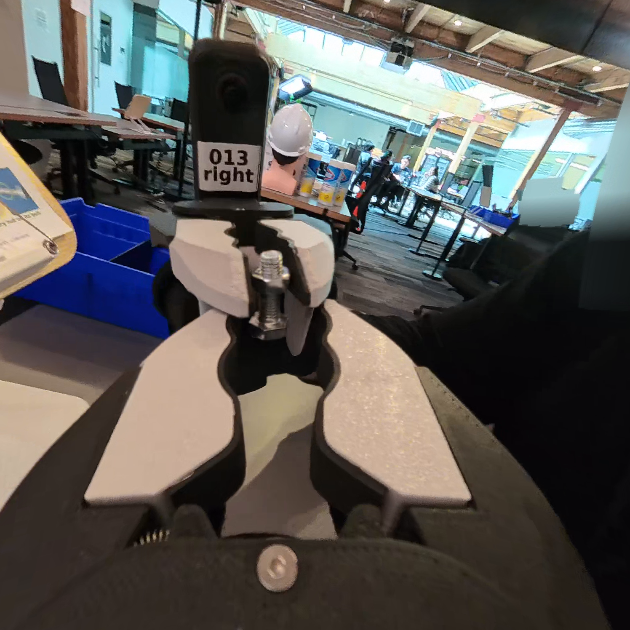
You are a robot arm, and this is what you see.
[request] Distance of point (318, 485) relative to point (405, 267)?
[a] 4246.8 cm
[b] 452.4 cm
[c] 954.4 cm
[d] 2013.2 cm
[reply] [b] 452.4 cm
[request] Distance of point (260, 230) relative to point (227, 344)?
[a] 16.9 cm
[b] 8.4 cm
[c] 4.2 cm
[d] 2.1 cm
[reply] [b] 8.4 cm
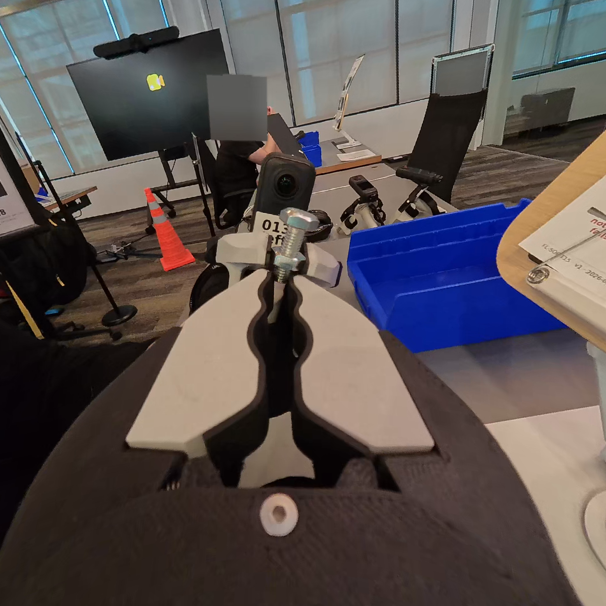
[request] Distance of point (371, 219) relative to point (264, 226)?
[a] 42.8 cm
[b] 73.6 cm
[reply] [b] 73.6 cm
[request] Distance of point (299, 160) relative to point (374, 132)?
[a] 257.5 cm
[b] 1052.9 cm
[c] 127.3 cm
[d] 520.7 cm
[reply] [d] 520.7 cm
